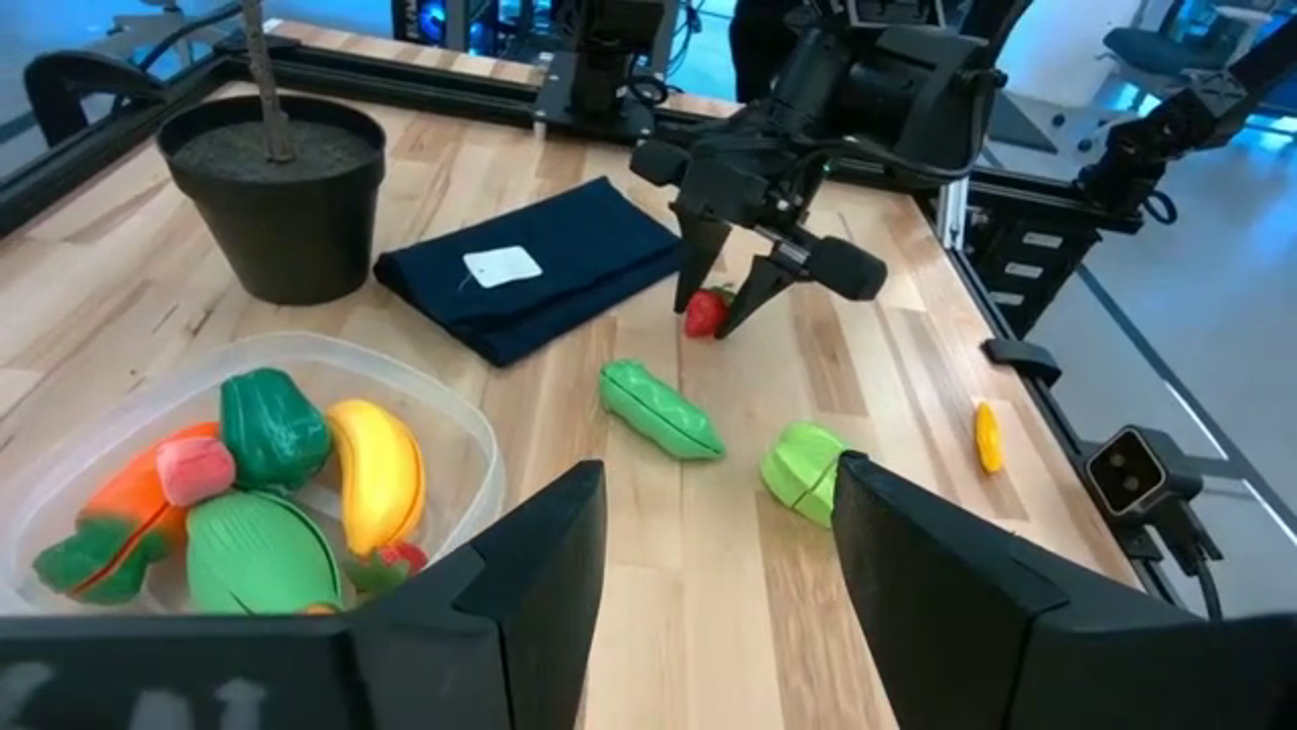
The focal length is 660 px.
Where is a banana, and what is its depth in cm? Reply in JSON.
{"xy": [375, 445], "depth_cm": 31.3}
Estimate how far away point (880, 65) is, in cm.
36.8
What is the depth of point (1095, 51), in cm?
383.1
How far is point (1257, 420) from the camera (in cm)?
210.2
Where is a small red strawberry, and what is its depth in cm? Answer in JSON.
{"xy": [710, 303], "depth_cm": 46.7}
